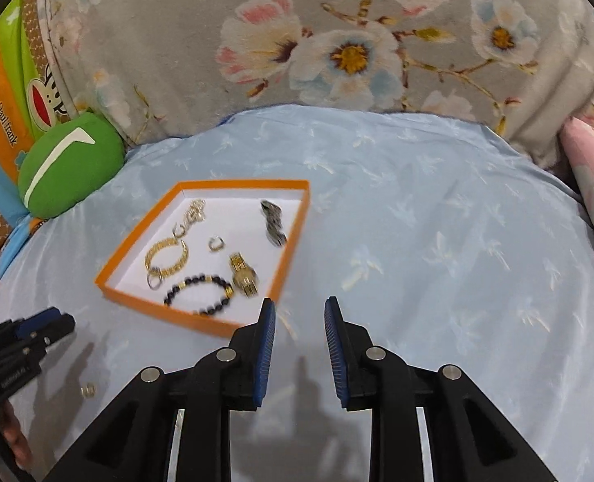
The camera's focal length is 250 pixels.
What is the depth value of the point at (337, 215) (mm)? 303 mm.
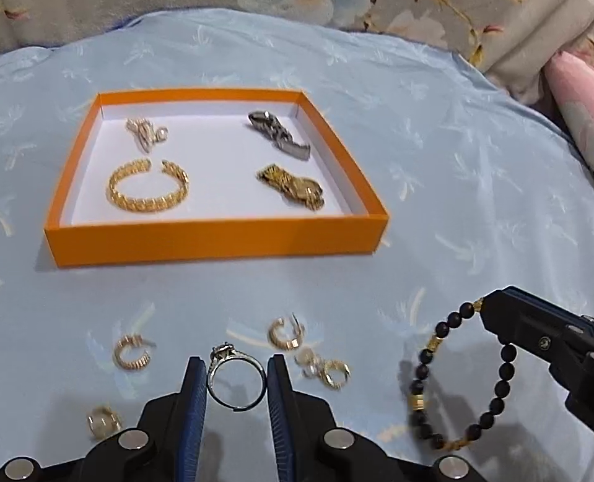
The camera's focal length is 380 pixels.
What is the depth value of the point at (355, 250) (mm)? 249 mm.
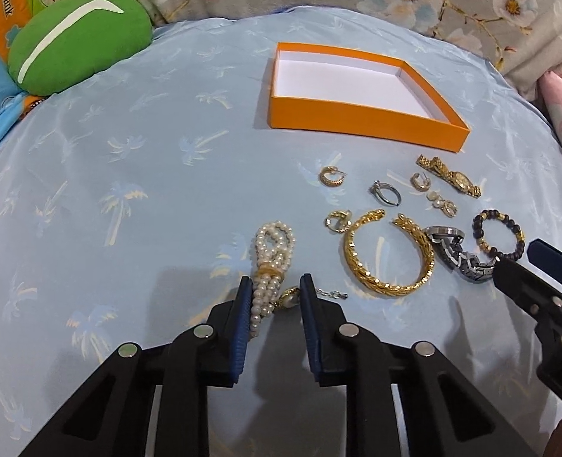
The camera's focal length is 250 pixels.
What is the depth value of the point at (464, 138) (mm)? 203 mm.
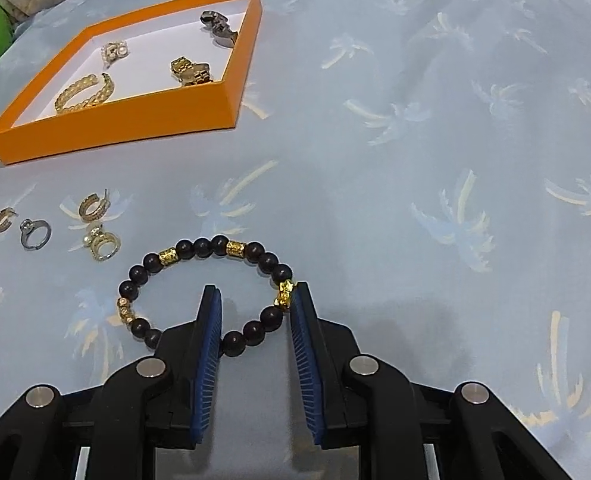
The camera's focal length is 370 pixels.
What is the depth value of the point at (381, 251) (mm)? 147 mm.
